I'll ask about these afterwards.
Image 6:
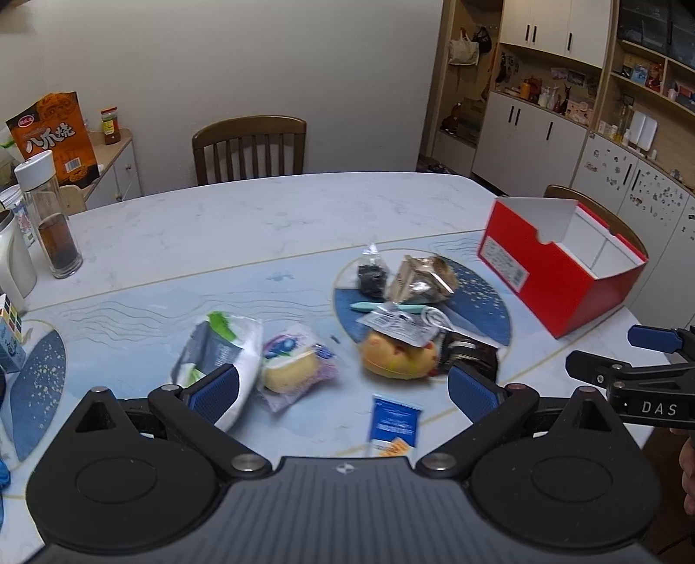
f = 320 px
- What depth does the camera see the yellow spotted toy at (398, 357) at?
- about 292 millimeters
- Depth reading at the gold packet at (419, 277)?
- about 401 millimeters
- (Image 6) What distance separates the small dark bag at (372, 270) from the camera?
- about 404 millimeters
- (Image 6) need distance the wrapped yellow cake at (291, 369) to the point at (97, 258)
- about 410 millimeters
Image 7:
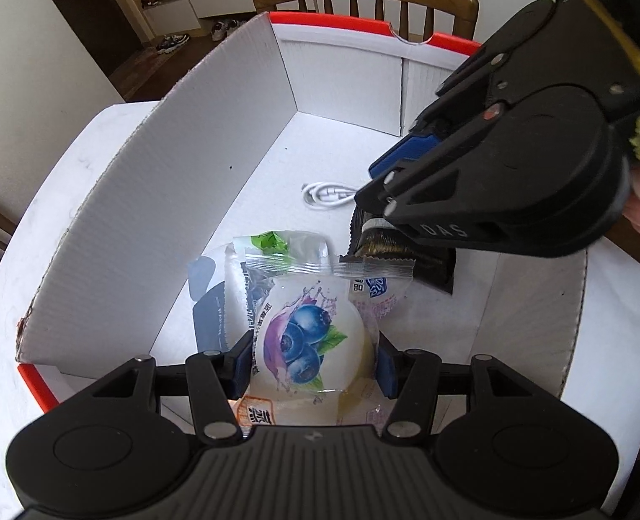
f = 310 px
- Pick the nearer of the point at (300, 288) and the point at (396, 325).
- the point at (300, 288)
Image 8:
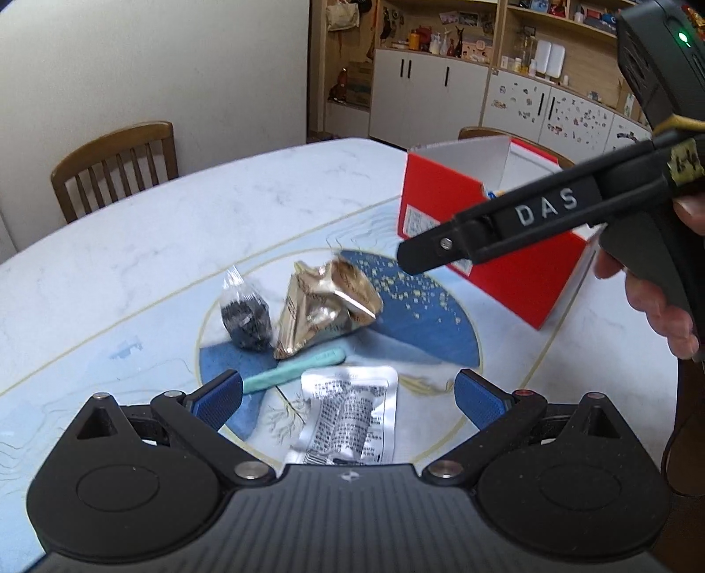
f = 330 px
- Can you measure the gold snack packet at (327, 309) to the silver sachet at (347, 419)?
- about 89 millimeters
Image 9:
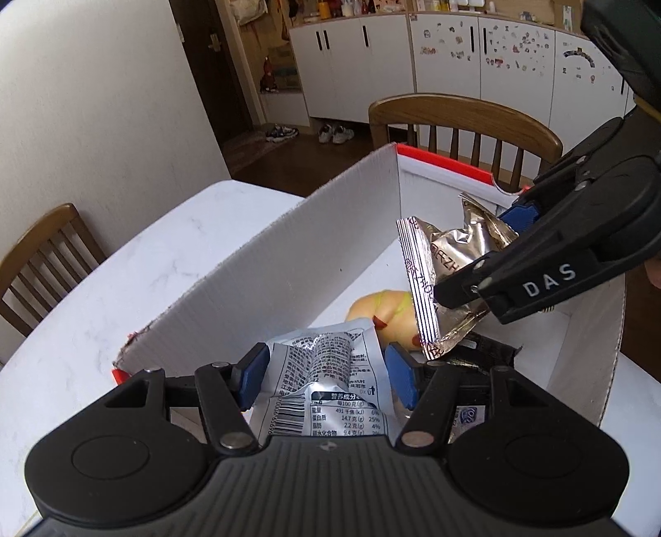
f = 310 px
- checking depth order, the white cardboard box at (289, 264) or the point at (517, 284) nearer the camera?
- the point at (517, 284)
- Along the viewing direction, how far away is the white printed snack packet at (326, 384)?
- about 130 millimeters
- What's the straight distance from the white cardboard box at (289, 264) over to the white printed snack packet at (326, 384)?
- about 113 millimeters
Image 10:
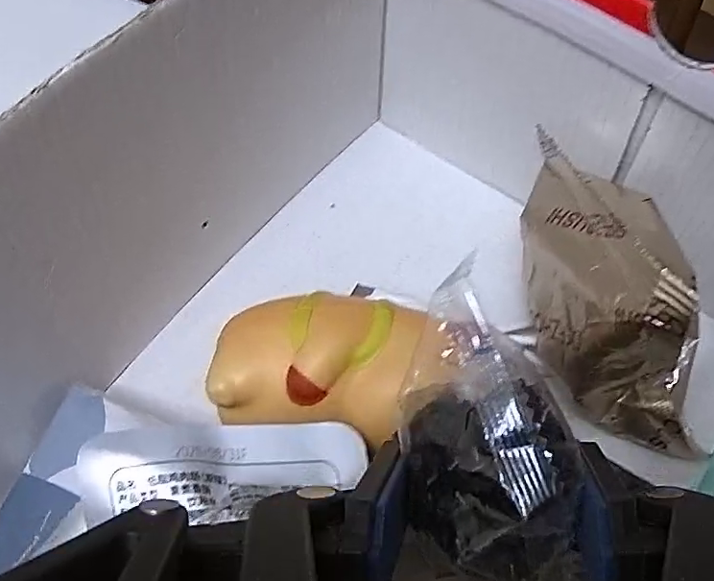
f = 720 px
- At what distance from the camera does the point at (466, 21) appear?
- about 221 millimeters
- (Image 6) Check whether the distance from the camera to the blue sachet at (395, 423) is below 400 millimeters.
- yes
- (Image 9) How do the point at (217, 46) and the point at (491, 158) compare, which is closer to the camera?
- the point at (491, 158)
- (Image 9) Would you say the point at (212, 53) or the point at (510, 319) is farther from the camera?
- the point at (212, 53)
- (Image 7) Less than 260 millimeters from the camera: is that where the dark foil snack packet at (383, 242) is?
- yes
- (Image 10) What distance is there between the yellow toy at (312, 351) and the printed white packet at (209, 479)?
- about 42 millimeters
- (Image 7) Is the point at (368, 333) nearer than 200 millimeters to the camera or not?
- yes
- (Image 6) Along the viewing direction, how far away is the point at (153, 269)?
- about 418 millimeters
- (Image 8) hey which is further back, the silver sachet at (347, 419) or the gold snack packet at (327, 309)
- the gold snack packet
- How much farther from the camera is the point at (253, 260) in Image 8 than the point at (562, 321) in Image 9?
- 132 millimeters
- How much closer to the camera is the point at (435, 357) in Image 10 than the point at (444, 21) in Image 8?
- 1693 millimeters
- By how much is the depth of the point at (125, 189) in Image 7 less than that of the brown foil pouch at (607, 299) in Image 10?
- 30 millimeters
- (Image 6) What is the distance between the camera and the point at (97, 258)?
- about 424 millimeters
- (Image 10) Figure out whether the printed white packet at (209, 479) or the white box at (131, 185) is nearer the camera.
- the printed white packet
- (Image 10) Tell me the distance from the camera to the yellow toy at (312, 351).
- about 181 millimeters
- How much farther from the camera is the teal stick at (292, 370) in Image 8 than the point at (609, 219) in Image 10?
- 58 millimeters
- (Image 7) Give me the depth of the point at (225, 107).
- about 189 millimeters
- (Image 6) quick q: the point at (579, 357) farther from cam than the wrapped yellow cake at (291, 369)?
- no
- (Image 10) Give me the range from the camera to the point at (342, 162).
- about 278 millimeters
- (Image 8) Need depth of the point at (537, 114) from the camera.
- about 1504 millimeters
